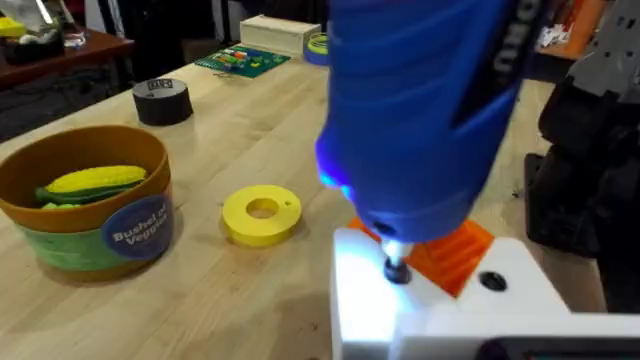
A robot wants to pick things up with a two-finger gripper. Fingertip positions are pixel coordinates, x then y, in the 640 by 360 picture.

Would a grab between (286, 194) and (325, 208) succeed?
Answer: No

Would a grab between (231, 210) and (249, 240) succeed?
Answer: No

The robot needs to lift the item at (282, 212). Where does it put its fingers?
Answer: [[214, 220], [263, 216]]

